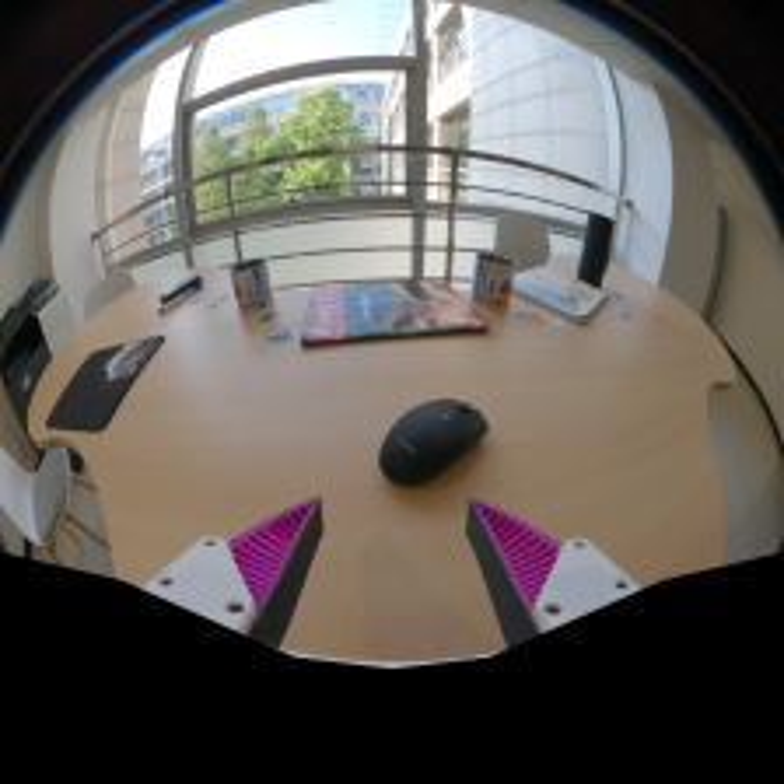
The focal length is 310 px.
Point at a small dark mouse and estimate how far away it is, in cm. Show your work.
Position in the image: (432, 435)
Edge pixels: (406, 413), (450, 463)
Size in pixels = √((450 − 406)² + (463 − 413)²) = 67 px
True size ≈ 5.7 cm
Depth = focal length × true size / size in pixels = 310 × 5.7 / 67 = 26.4 cm
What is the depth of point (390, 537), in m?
0.216
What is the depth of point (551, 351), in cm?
41.0
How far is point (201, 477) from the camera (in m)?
0.247
